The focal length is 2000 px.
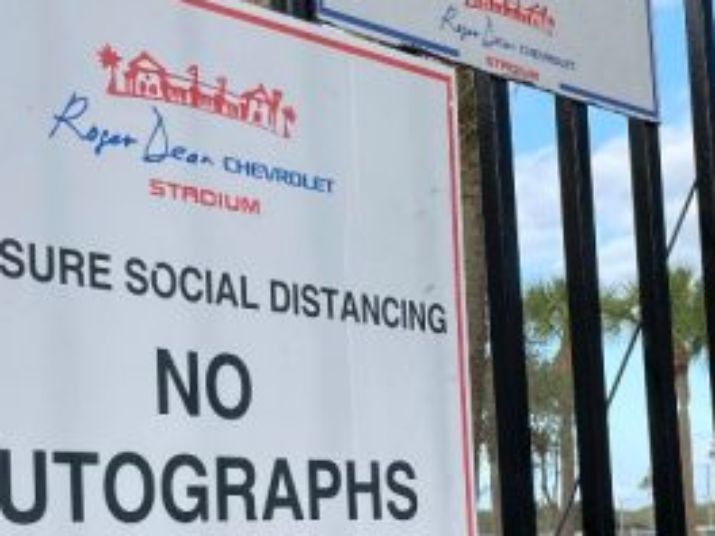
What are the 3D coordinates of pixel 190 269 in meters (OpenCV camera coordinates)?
(-0.15, 0.00, 1.85)

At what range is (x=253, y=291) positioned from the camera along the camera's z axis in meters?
1.90

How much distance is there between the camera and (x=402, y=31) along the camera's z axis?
2.21 meters

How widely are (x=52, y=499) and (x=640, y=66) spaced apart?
4.00 feet

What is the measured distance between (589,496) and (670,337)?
0.83 feet

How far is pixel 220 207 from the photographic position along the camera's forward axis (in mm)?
1882

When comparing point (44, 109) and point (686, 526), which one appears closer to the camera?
point (44, 109)

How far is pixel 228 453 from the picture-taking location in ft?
6.08

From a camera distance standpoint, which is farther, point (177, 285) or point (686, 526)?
point (686, 526)

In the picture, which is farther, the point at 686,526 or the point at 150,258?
the point at 686,526

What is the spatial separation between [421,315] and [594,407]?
436 millimetres

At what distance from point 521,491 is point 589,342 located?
243 mm

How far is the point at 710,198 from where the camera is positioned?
2726 mm

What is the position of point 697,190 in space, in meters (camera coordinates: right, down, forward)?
(0.47, -0.11, 2.75)

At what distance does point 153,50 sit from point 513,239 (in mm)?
662

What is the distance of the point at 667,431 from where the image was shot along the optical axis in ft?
8.32

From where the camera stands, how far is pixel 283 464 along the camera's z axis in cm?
190

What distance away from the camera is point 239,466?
1.86 m

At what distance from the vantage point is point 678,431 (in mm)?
2586

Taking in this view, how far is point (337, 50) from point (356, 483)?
0.44 metres

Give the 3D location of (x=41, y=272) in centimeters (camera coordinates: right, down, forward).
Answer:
(-27, 0, 173)
